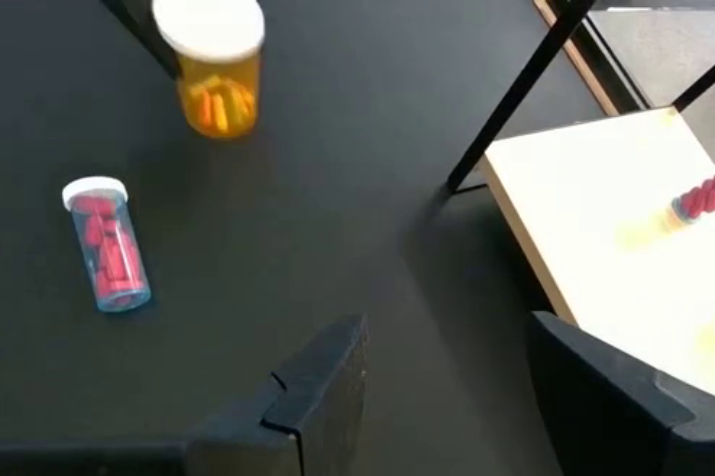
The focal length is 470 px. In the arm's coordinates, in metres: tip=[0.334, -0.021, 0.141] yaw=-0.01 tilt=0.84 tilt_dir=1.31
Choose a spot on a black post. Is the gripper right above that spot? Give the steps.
Black post: at (559, 26)
Spot straight below the gripper: (353, 419)
Gap right in the image ≈ 0.062 m
Gap up in the image ≈ 0.156 m
Image right, in the arm's axes = (cos(yaw), sin(yaw)) = (cos(-0.01), sin(-0.01)) = (1.000, -0.010)
Image up, in the arm's axes = (-sin(yaw), cos(yaw)) = (0.010, 1.000)
Move = gap right × image right + gap up × image up = 0.062 × (1.000, -0.010) + 0.156 × (0.010, 1.000) = (0.064, 0.155) m
Target = tip + move = (0.334, -0.021) + (0.064, 0.155) = (0.398, 0.134) m
Length of the move = √(0.064² + 0.155²) = 0.168 m
Lined up (within 0.02 m)? 0.168 ≥ 0.02, so no
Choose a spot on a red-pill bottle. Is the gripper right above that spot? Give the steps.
Red-pill bottle: at (93, 194)
Spot straight below the gripper: (353, 419)
Gap right in the image ≈ -0.136 m
Gap up in the image ≈ 0.094 m
Image right, in the arm's axes = (cos(yaw), sin(yaw)) = (cos(-0.01), sin(-0.01)) = (1.000, -0.010)
Image up, in the arm's axes = (-sin(yaw), cos(yaw)) = (0.010, 1.000)
Move = gap right × image right + gap up × image up = -0.136 × (1.000, -0.010) + 0.094 × (0.010, 1.000) = (-0.135, 0.095) m
Target = tip + move = (0.334, -0.021) + (-0.135, 0.095) = (0.199, 0.074) m
Length of the move = √((-0.135)² + 0.095²) = 0.165 m
Lined up (within 0.02 m)? 0.165 ≥ 0.02, so no
